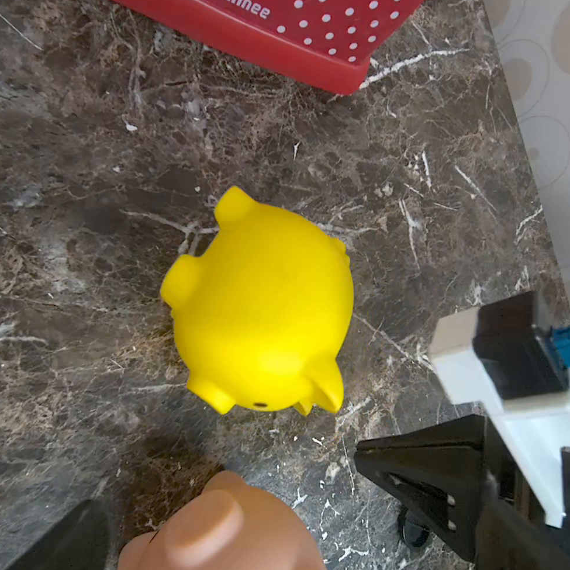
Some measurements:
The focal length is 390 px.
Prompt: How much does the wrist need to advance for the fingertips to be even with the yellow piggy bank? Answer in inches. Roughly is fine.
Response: about 5 inches

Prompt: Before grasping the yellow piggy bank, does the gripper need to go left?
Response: yes

